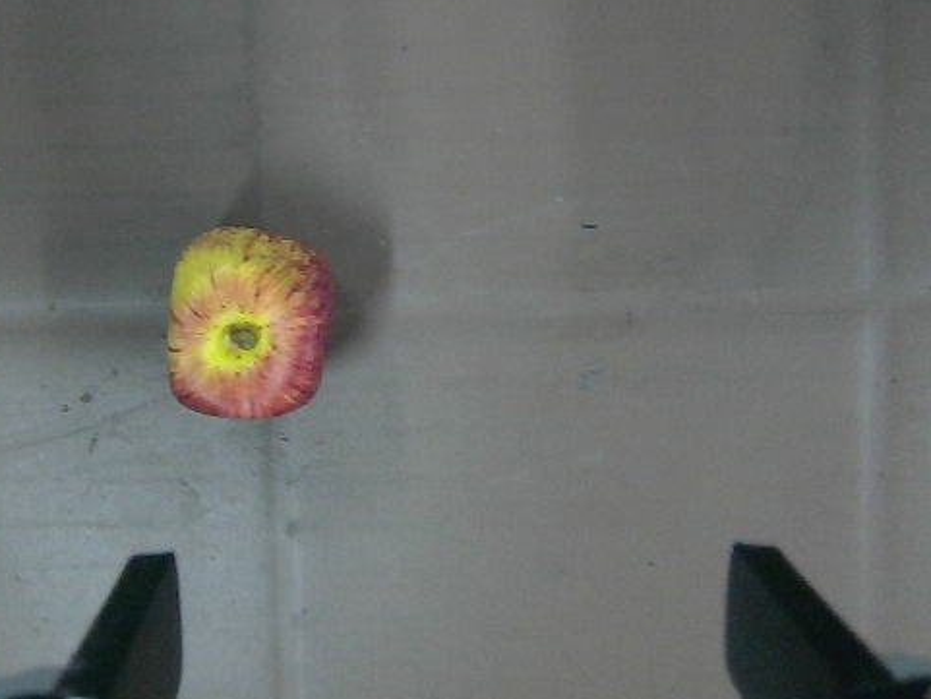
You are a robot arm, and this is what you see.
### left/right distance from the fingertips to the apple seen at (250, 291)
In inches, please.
Something like 2.3 in left.

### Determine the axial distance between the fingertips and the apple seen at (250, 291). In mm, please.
148 mm ahead.

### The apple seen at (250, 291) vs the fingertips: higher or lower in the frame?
In the frame, the apple seen at (250, 291) appears higher than the fingertips.

